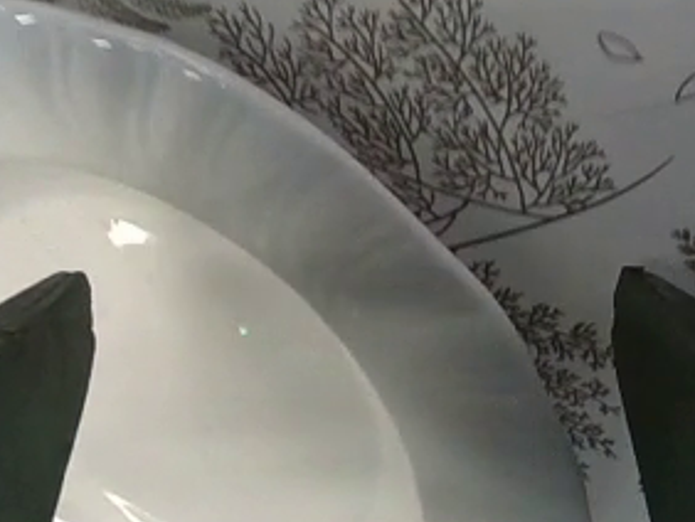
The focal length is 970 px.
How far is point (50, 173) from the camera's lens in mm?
165

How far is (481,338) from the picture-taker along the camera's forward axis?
0.131 meters

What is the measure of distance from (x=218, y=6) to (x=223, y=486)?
0.327 feet

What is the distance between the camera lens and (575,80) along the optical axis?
0.144m

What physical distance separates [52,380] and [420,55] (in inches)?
2.85

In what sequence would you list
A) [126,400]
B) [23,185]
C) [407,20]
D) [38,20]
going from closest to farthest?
[38,20], [407,20], [23,185], [126,400]

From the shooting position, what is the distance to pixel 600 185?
15.2 centimetres

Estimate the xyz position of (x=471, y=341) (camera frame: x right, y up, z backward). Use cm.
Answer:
(1.7, -1.1, -13.2)

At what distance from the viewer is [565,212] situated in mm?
156

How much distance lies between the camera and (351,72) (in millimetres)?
156

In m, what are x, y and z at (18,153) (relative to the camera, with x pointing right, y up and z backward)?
(-0.051, 0.017, -0.150)

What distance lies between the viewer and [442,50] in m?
0.149

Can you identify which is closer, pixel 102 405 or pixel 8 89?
pixel 8 89

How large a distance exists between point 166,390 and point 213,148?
0.265 feet

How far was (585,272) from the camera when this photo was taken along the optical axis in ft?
0.526

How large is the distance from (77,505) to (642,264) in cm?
13.5

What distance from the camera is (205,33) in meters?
0.161

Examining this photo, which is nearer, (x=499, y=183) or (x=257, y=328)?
(x=499, y=183)

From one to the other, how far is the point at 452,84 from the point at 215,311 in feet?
0.209

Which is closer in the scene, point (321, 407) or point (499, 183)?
point (499, 183)

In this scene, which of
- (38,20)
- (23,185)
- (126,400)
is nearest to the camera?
(38,20)

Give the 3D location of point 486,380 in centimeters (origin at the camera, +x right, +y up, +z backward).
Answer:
(1.9, -1.6, -13.6)

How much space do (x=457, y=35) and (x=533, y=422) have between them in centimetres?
5.8
